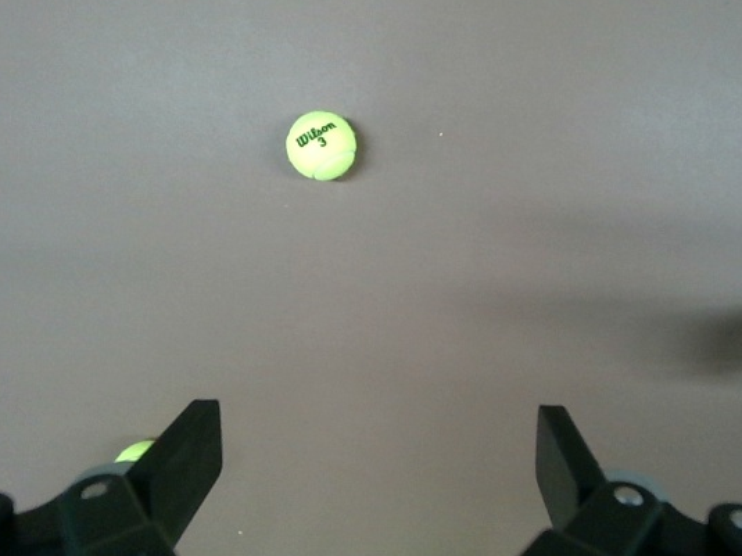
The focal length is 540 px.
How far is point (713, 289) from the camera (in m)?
0.593
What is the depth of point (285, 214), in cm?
58.5
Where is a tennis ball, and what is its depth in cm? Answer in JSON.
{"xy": [321, 143], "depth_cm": 51.3}
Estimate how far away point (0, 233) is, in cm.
59.3
